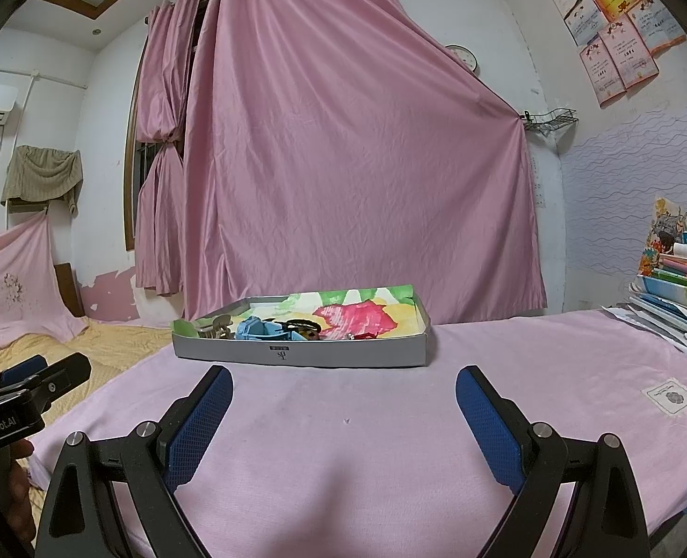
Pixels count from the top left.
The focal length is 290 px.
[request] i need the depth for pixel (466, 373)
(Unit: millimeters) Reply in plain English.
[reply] The depth is 102 mm.
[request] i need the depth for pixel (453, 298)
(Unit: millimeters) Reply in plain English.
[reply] The depth is 1082 mm.
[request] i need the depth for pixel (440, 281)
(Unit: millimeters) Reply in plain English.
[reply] The depth is 1099 mm.
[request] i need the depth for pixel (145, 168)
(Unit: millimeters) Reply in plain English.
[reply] The depth is 1485 mm.
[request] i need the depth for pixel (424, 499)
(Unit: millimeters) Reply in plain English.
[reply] The depth is 125 mm.
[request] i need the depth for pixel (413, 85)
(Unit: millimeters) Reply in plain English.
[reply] The depth is 1025 mm.
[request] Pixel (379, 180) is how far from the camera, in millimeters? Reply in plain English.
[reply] Close to 1111 mm.
